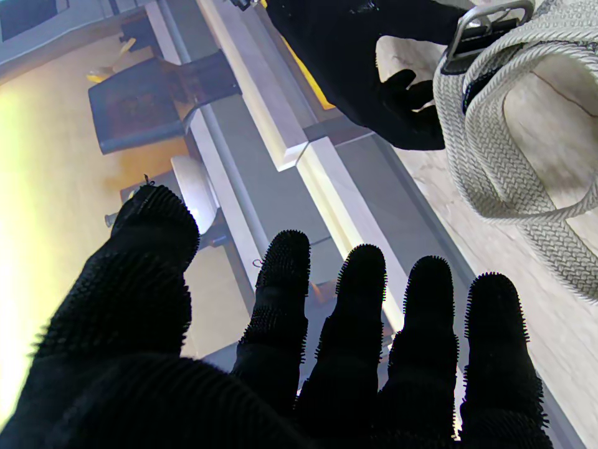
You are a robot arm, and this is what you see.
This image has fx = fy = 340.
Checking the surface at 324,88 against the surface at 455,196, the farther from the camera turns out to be the surface at 455,196.
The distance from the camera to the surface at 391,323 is 43 cm.
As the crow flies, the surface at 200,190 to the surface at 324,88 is 33 cm.
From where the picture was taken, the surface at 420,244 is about 47 cm away.
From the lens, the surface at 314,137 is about 56 cm away.
